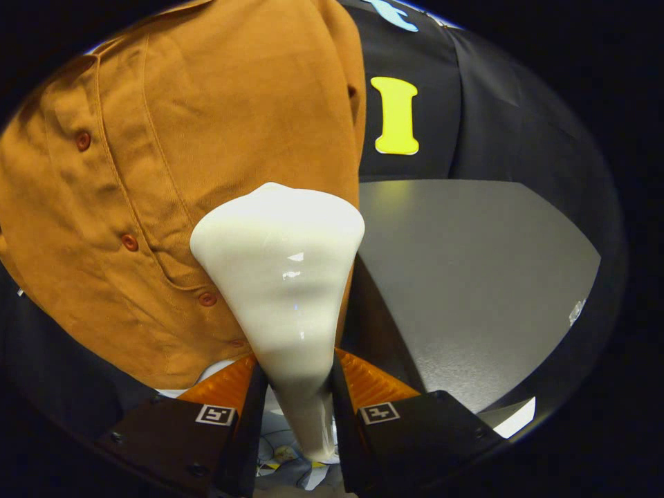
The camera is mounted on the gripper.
From the lens, the glossy cream cone-shaped garment steamer @ [282, 277] is about one hundred fourteen millimetres away.
Out of the rust-orange buttoned cotton shirt @ [155, 180] and the spot at pixel [373, 180], the one further from the camera is the spot at pixel [373, 180].
The distance from the camera to the spot at pixel [420, 200] is two hundred fifty-seven millimetres.
The camera sees the spot at pixel [250, 112] at a depth of one hundred two millimetres.
The image puts the spot at pixel [172, 203] at a depth of one hundred thirteen millimetres.
